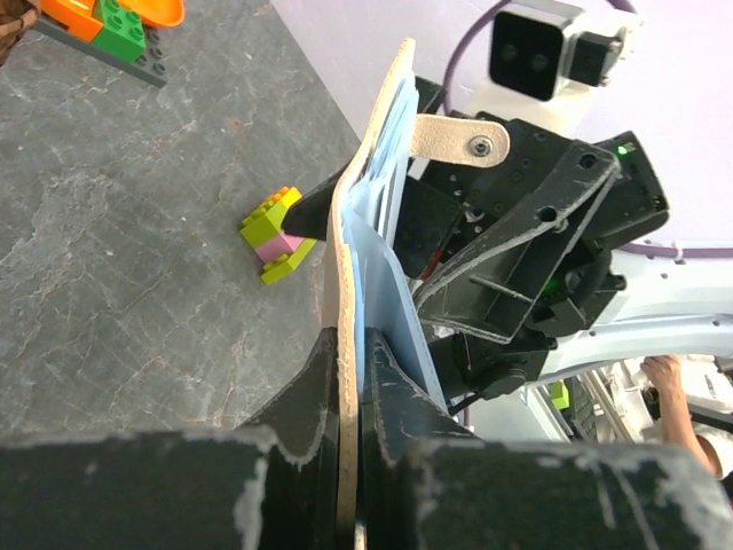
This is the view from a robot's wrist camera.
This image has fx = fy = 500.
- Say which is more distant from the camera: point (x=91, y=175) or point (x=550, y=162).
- Point (x=91, y=175)
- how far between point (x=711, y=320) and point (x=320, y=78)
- About 53.5 cm
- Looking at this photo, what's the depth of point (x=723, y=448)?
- About 106.7 cm
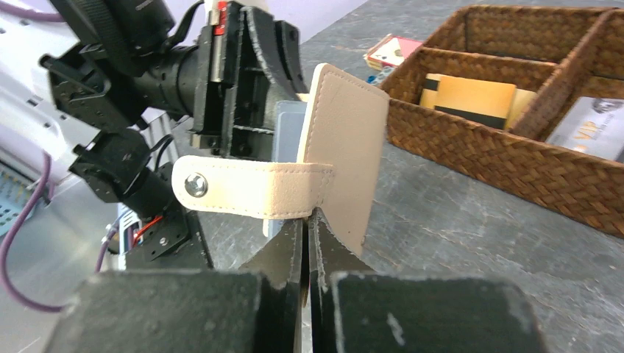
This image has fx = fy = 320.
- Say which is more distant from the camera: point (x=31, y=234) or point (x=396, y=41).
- Point (x=31, y=234)
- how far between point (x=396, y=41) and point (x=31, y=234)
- About 76.4 cm
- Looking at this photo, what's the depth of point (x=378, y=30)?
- About 60.8 cm
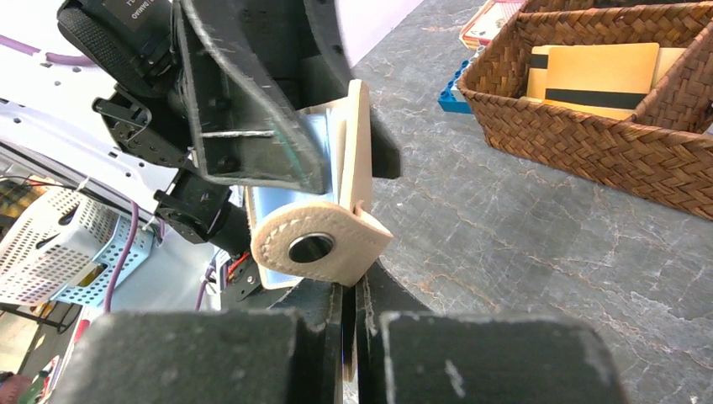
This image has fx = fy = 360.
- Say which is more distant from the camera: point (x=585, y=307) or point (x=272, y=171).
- Point (x=585, y=307)
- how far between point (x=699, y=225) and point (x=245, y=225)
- About 46.7 cm
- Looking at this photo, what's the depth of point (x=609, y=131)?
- About 22.4 cm
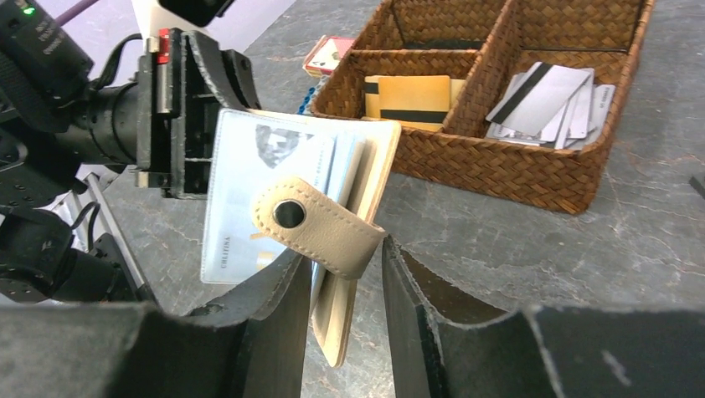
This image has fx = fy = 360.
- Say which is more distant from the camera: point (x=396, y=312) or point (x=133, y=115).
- Point (x=133, y=115)
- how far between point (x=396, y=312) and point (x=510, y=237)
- About 22.9 cm
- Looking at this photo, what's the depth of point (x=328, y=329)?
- About 13.8 cm
